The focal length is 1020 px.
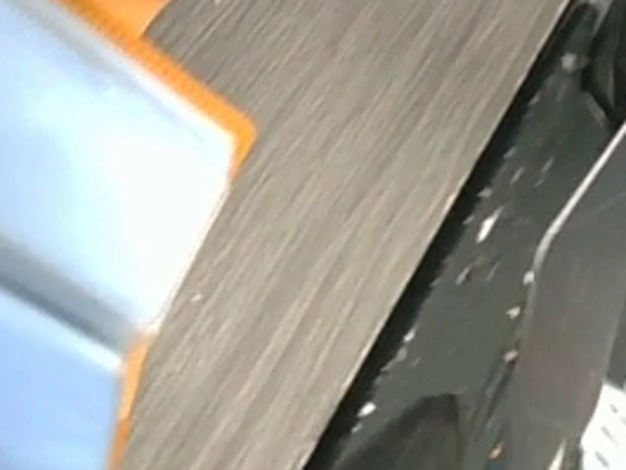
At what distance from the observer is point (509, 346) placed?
1.252 feet

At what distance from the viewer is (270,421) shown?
0.318 metres

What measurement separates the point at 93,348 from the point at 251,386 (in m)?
0.055

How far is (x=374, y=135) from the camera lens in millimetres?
361

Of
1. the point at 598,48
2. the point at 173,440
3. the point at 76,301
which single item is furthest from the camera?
the point at 598,48

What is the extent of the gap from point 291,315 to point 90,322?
0.071 metres

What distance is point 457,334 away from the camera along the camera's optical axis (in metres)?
0.368

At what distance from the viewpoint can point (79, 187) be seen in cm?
28.0

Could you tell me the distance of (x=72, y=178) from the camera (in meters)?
0.280

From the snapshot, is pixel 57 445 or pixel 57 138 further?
pixel 57 138

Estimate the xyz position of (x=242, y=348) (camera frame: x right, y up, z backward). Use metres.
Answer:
(-0.019, -0.034, -0.317)

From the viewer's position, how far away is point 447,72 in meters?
0.387

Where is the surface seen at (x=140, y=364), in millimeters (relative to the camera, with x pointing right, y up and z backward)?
(-44, -35, -292)

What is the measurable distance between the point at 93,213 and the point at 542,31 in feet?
0.733

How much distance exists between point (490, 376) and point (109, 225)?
0.156 metres

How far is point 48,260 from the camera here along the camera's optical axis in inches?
10.76

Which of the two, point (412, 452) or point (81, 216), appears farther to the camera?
point (81, 216)

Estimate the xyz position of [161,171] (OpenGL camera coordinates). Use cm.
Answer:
(-3.8, 1.7, -29.4)

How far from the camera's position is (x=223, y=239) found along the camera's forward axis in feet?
1.052

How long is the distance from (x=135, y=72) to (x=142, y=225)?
45 mm

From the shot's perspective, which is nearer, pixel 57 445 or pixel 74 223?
pixel 57 445

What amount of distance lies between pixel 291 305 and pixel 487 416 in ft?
0.300

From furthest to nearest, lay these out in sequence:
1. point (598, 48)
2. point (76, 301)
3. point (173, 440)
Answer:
point (598, 48)
point (173, 440)
point (76, 301)
